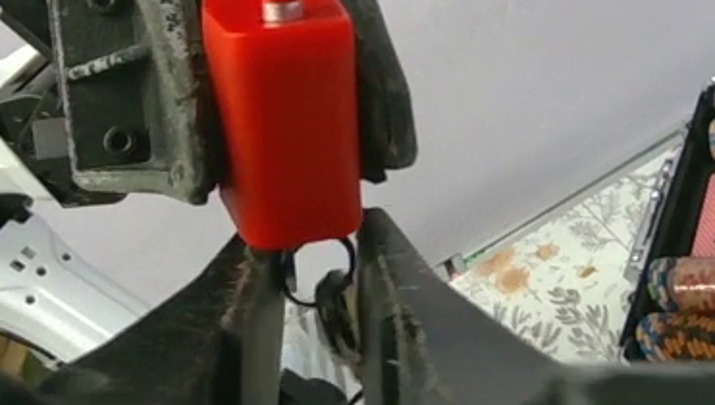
A string stretched from the spot at pixel (x=78, y=72) to the spot at pixel (x=282, y=27) would measure 0.081m.
From the look of it, the spot at pixel (x=361, y=149) is 0.113m from the camera.
The camera sees the spot at pixel (x=394, y=321) at a depth of 0.095m.
From the lens, the spot at pixel (x=556, y=220) is about 0.744m away.
The range from the camera to the spot at pixel (x=282, y=27) is 0.100m.
Measured from the camera, the spot at pixel (x=602, y=64) sits behind the spot at pixel (x=700, y=272) by 0.233m.
The estimated depth of the spot at pixel (x=78, y=72) from the camera is 0.165m.
